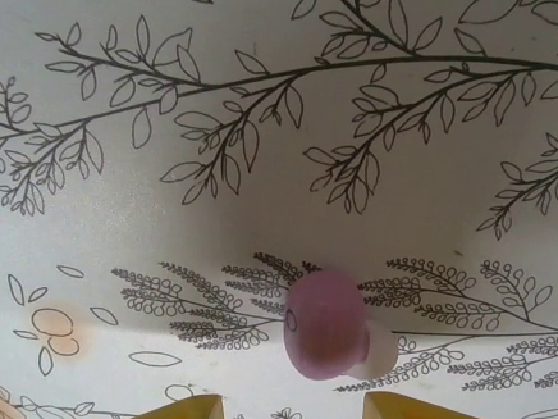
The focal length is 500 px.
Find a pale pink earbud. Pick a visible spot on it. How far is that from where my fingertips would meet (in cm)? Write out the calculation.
Where the fingertips would meet: pixel (294, 415), depth ≈ 9.3 cm
Pale pink earbud: pixel (330, 341), depth ≈ 9.4 cm
Ahead = object depth - fingertip depth = 9.4 - 9.3 = 0.1 cm
Right of the fingertips ≈ 0.7 cm
Down from the fingertips ≈ -1.4 cm
Straight-line distance = √(ahead² + right² + down²) = √(0.1² + 0.7² + (-1.4)²) = 1.6 cm
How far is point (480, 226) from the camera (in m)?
0.093
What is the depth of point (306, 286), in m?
0.097
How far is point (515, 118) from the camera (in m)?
0.083
